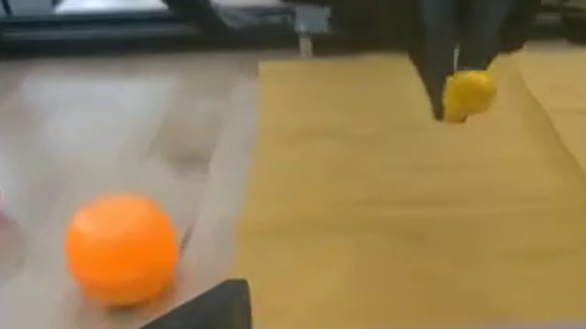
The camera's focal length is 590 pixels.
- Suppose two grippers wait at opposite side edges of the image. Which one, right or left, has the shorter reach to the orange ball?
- left
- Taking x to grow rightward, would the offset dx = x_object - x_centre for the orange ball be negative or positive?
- negative
